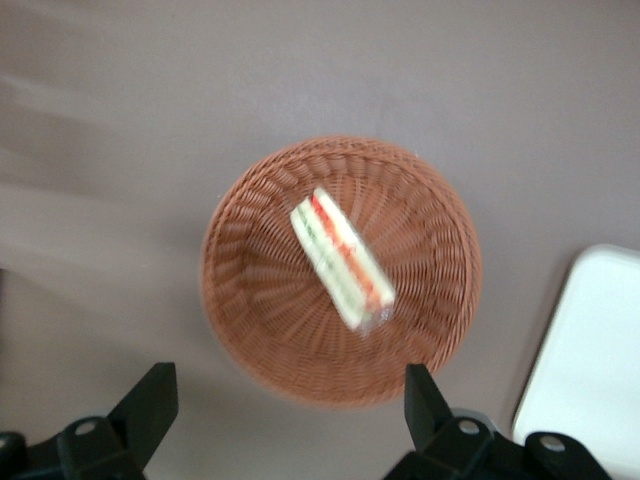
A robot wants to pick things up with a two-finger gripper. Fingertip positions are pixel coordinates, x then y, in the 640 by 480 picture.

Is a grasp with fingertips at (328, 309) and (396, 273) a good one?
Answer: Yes

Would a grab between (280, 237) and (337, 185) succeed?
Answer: No

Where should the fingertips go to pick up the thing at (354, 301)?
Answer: [[323, 294], [377, 252]]

